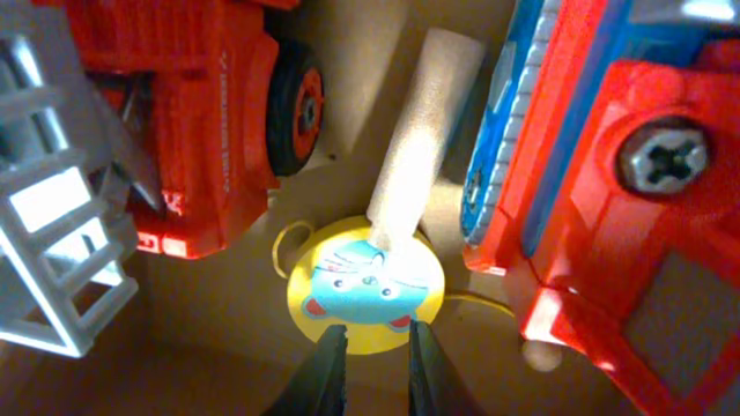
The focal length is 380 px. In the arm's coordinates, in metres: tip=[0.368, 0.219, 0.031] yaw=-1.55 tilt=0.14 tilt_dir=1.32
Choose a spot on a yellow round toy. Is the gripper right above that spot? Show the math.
Yellow round toy: pixel (359, 288)
Spot straight below the gripper: (376, 291)
Error right in the image ~ -0.005 m
Error up in the image ~ 0.001 m
Image right, in the arm's axes = (cos(yaw), sin(yaw)) = (cos(-1.55), sin(-1.55)) = (0.021, -1.000)
Image up, in the arm's axes = (-sin(yaw), cos(yaw)) = (1.000, 0.021)
Move = error right * image right + error up * image up = -0.005 * (0.021, -1.000) + 0.001 * (1.000, 0.021) = (0.001, 0.005) m
Target = tip + move = (0.368, 0.219) + (0.001, 0.005) = (0.369, 0.224) m
Length of the move = sqrt(0.001**2 + 0.005**2) = 0.005 m
Lined up (within 0.02 m)? 0.005 < 0.02, so yes
